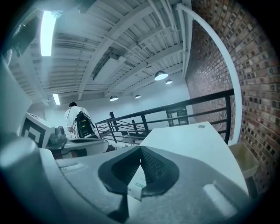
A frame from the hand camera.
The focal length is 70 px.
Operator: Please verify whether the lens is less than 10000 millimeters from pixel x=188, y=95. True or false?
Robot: True
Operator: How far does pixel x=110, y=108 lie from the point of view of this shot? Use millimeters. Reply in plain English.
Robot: Pixel x=110, y=108 is at a depth of 4941 millimeters.
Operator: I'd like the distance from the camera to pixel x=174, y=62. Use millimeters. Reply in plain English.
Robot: Looking through the camera, pixel x=174, y=62 is about 3093 millimeters away.
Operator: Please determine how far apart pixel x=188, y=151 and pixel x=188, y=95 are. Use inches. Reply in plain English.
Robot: Measured point to point, pixel x=188, y=151 and pixel x=188, y=95 are 242 inches apart.
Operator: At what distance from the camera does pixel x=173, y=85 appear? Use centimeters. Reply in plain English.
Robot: Pixel x=173, y=85 lies at roughly 517 centimeters from the camera.
